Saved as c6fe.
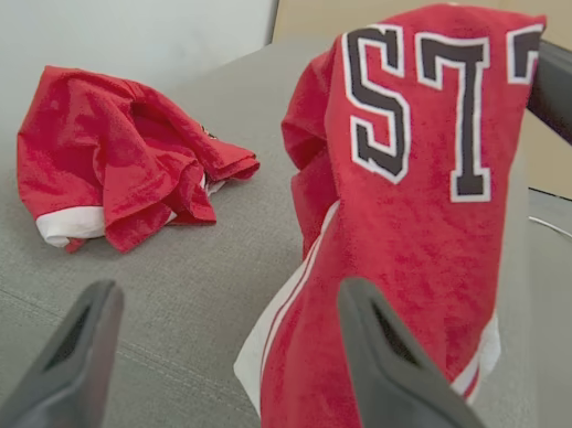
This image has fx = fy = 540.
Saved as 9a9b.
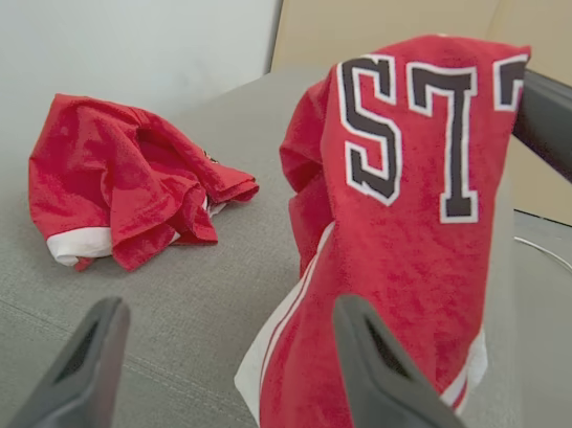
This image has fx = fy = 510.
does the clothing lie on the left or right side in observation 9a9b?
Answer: left
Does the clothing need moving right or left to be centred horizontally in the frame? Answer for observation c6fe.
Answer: right
